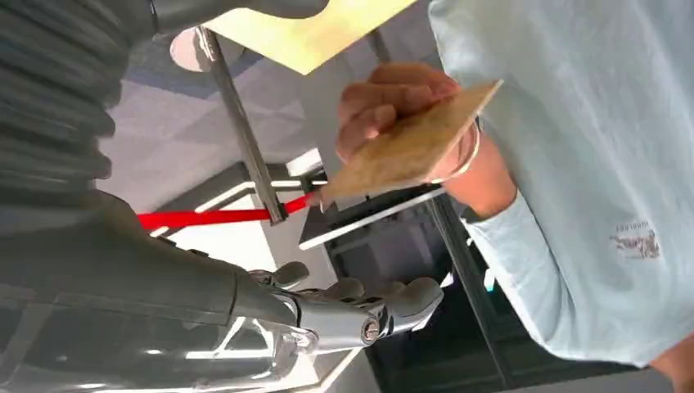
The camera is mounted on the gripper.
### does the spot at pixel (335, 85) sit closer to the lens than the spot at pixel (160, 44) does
Yep.

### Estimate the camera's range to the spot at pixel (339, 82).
~1.17 metres.

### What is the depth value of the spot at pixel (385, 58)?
~1.44 metres.

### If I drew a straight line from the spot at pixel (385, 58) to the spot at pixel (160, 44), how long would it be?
~0.95 metres.

